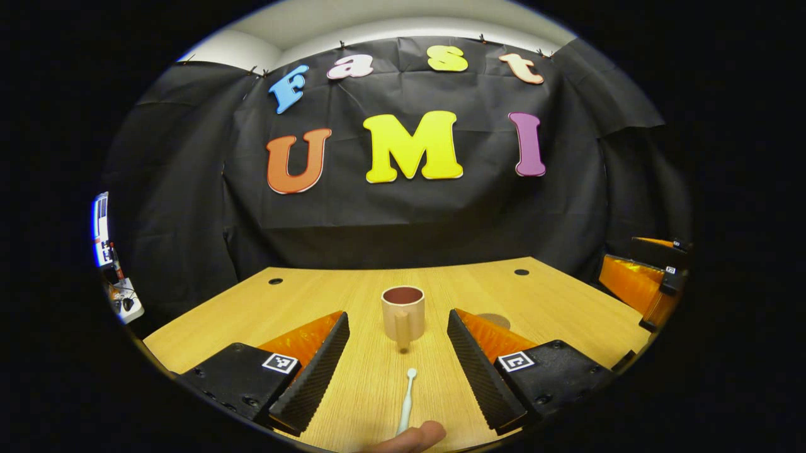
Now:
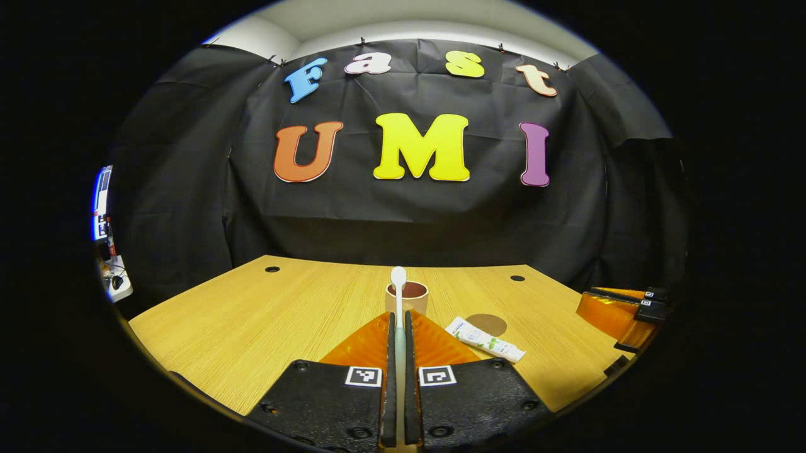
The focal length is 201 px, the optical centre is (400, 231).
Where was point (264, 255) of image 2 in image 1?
[267, 267]
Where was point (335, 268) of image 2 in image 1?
[337, 275]
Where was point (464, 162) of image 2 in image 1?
[456, 158]
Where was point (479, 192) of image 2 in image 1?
[474, 187]
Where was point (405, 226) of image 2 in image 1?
[403, 228]
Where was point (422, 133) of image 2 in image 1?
[410, 133]
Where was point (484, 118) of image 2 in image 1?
[472, 112]
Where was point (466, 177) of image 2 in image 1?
[459, 173]
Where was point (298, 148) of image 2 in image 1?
[289, 158]
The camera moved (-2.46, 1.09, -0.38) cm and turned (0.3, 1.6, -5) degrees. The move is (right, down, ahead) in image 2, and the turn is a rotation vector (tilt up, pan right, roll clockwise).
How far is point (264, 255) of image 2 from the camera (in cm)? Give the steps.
In image 1: (267, 267)
Lens distortion: too large to triangulate
Depth: about 67.8 cm
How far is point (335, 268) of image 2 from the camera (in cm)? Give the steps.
In image 1: (337, 275)
Lens distortion: too large to triangulate
Depth: about 62.3 cm
